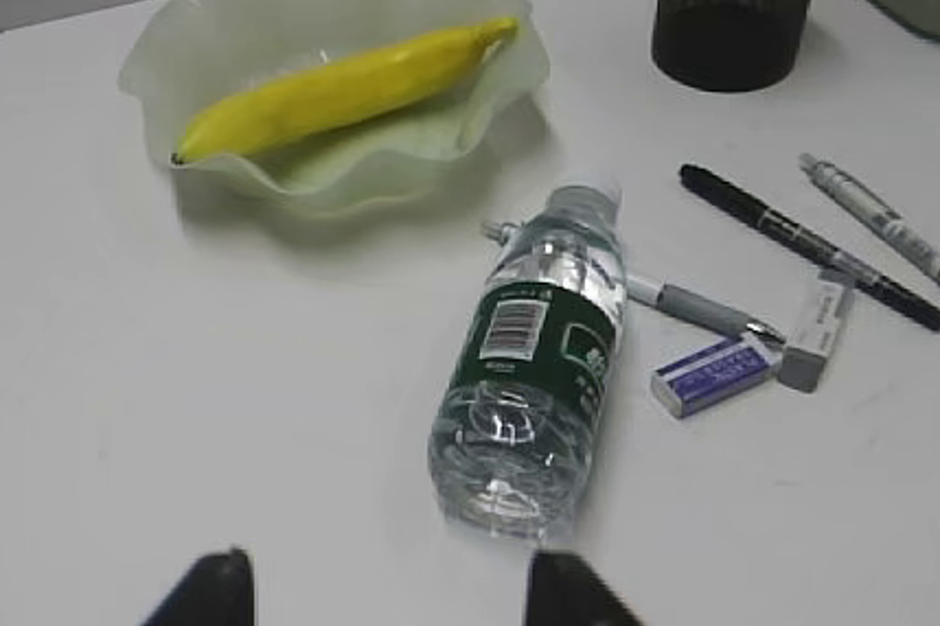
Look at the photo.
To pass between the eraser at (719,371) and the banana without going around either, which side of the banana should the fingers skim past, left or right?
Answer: right
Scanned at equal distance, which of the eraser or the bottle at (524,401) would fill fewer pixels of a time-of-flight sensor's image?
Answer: the eraser
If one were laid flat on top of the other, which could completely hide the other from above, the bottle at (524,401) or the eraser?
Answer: the bottle
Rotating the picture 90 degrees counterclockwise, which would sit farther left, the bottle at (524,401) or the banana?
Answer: the banana
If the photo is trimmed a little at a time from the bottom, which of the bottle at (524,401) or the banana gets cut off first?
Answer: the bottle
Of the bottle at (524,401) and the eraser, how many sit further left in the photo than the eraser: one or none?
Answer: one
